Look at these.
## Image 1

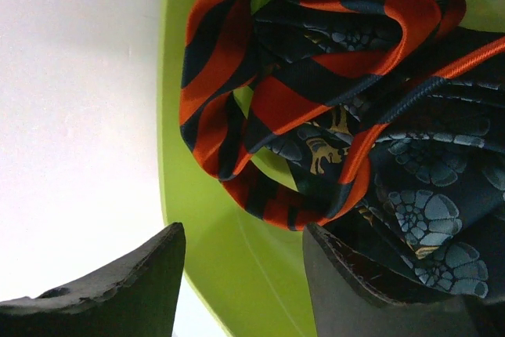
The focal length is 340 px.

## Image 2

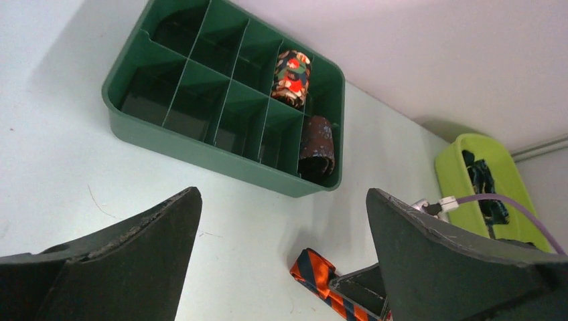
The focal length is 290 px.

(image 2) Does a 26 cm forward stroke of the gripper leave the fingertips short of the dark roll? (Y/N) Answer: N
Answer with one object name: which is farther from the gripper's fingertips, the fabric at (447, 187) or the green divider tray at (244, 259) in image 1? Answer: green divider tray
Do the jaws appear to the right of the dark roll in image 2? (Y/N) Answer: N
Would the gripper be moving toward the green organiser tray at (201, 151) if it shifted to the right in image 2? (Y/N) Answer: N
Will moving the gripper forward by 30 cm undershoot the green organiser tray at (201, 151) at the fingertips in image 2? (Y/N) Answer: N
